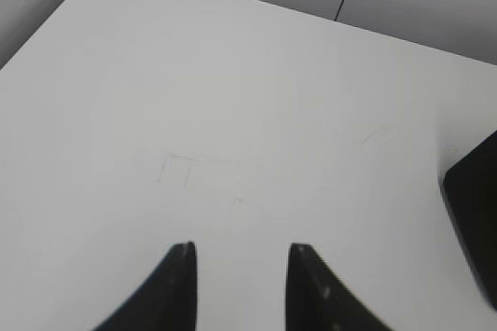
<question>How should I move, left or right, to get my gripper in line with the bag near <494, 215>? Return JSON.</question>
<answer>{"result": "right"}</answer>
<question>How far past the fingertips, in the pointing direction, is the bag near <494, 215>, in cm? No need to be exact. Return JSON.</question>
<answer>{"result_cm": 28}</answer>
